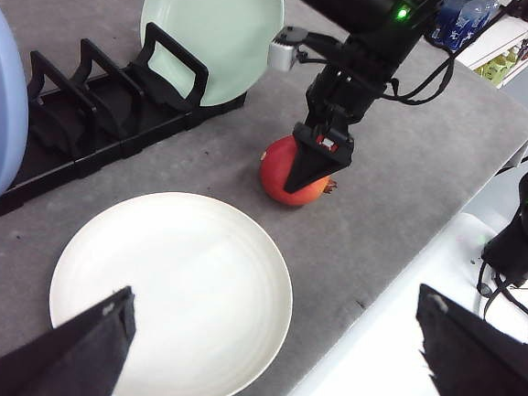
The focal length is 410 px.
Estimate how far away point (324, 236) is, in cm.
48.0
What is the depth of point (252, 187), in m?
0.496
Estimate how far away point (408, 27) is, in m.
0.347
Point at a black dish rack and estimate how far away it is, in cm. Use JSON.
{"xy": [97, 121], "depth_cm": 40.8}
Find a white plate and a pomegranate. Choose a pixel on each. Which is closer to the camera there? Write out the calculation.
White plate: pixel (207, 275), depth ≈ 40.3 cm
Pomegranate: pixel (278, 156), depth ≈ 45.4 cm
Comparison: 40.3 < 45.4
Closer to the camera: white plate
